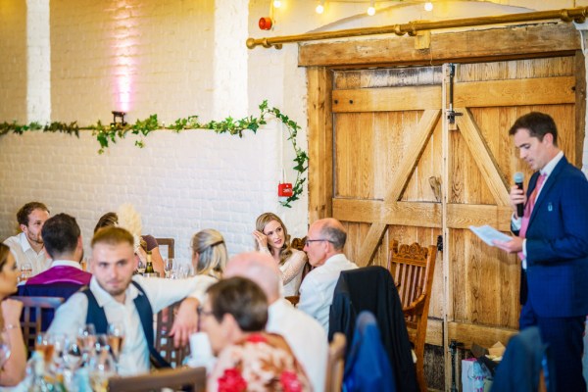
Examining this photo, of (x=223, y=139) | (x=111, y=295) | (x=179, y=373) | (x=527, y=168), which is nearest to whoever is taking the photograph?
(x=179, y=373)

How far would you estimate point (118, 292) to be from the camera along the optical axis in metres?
4.00

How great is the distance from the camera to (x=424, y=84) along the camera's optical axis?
6.55 m

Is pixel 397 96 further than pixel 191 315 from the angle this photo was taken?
Yes

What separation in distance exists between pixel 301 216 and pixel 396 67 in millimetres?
1359

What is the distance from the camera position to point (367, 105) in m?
6.83

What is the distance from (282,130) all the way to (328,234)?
2.01m

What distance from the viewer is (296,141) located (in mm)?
7145

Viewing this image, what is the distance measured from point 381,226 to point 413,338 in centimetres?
124

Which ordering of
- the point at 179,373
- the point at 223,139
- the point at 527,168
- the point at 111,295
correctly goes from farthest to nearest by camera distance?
the point at 223,139 → the point at 527,168 → the point at 111,295 → the point at 179,373

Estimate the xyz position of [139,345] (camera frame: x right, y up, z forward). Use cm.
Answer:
(-67, -65, 403)

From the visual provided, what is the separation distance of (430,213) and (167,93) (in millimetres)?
2859

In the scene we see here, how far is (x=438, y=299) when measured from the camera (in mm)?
6566

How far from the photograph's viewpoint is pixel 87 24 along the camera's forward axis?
891cm

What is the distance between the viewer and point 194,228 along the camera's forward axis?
7832 millimetres

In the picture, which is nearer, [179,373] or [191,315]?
[179,373]

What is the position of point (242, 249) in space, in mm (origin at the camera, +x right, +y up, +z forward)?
(-413, -429, 7469)

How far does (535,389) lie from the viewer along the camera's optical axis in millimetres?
3109

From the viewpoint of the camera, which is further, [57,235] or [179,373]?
[57,235]

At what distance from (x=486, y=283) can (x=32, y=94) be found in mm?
5329

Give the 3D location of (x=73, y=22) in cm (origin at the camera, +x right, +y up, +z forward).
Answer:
(-216, 170, 909)

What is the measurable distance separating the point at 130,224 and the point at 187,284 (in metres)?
1.97

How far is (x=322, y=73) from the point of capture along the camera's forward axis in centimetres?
701
